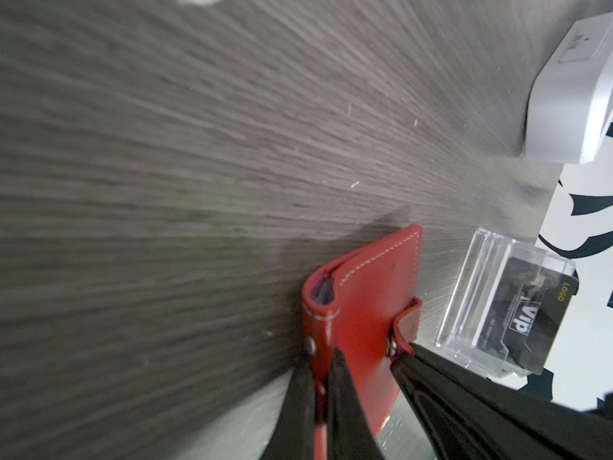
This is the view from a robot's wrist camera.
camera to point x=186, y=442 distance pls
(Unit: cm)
7.5 cm, roughly.

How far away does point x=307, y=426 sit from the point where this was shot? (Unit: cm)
The camera is 6.4 cm from point x=307, y=426.

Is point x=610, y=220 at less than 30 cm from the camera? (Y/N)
N.

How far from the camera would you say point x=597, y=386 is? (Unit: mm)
Roughly 501 mm.

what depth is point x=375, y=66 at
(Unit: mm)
Roughly 81 mm.

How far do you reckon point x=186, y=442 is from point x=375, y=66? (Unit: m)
Roughly 0.120 m in a straight line.

